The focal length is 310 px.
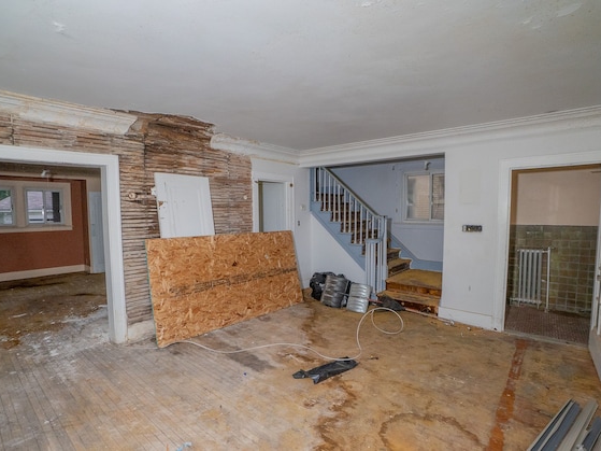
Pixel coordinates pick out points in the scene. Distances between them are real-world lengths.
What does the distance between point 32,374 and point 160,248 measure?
5.19ft

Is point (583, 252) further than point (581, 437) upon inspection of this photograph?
Yes

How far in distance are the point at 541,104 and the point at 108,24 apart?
357 centimetres

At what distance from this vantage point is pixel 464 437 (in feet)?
6.72

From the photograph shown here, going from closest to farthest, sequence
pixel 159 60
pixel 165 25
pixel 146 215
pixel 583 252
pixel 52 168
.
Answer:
1. pixel 165 25
2. pixel 159 60
3. pixel 146 215
4. pixel 583 252
5. pixel 52 168

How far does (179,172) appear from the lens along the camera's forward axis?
13.0 ft

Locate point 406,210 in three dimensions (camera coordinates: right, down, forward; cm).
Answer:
(219, -31, 639)

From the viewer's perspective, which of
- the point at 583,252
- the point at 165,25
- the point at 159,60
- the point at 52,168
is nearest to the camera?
the point at 165,25

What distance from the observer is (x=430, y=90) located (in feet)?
8.58

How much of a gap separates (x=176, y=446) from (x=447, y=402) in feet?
6.54

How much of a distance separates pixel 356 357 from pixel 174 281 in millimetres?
2208

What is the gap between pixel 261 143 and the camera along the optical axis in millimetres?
4733

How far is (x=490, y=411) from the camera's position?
232 cm

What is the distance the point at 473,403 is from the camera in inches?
95.3

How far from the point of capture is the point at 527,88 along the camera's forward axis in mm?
2557

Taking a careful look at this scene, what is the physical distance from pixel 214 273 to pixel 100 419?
1.96m

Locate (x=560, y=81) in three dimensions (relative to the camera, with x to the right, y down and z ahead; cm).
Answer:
(202, -112, 241)

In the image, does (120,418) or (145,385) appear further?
(145,385)

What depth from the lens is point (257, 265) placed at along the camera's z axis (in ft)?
15.0

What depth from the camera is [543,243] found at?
4.73m

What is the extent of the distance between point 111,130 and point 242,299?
257 centimetres

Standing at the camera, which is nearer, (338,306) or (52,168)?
(338,306)

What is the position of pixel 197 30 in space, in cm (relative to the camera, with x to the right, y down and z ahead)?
(-57, -107, 171)
